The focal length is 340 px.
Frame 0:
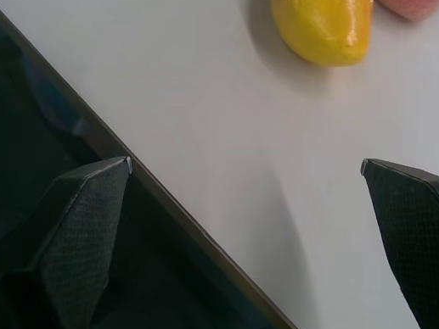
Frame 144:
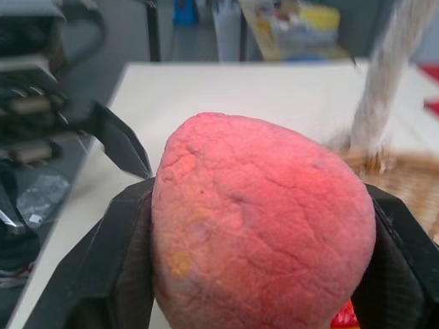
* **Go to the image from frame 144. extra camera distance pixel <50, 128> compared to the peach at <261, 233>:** 13.3 cm
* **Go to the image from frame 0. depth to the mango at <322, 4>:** 15.3 cm
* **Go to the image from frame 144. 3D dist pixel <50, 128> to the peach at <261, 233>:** 17.4 cm
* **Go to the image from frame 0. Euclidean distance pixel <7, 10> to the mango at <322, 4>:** 15.4 cm
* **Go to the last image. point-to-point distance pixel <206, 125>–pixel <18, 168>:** 15.6 cm
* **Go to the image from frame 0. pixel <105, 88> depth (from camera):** 15.4 cm
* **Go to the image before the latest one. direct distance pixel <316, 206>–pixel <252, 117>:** 5.2 cm
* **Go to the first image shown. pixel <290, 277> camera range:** 12.7 cm
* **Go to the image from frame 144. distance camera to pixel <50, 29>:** 17.3 cm
